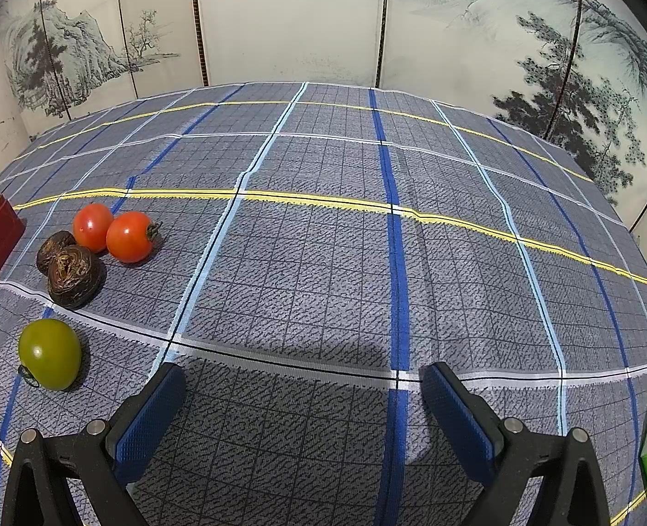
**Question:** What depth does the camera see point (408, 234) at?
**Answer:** The depth is 16.6 centimetres.

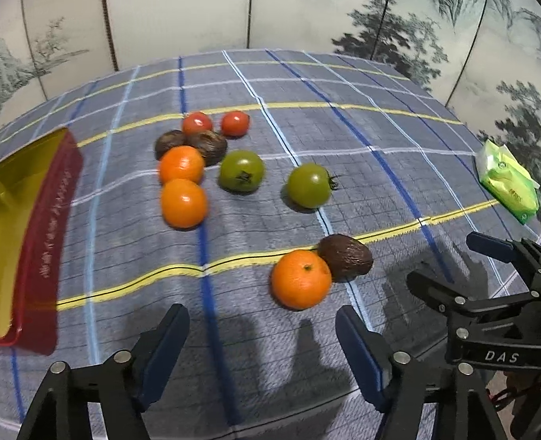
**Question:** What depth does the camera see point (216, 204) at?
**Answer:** The depth is 19.5 centimetres.

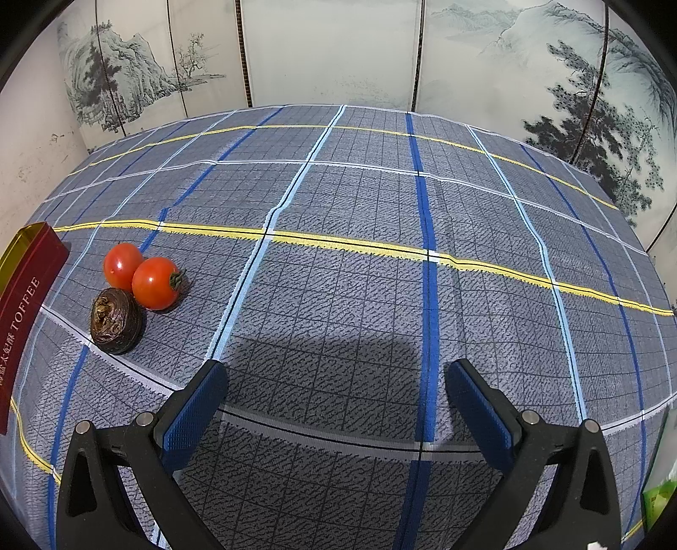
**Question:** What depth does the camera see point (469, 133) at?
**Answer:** The depth is 30.4 centimetres.

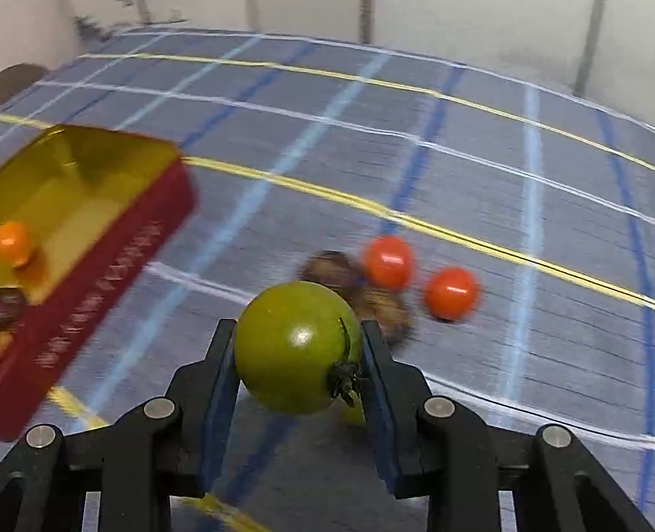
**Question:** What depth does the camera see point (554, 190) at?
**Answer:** The depth is 30.3 centimetres.

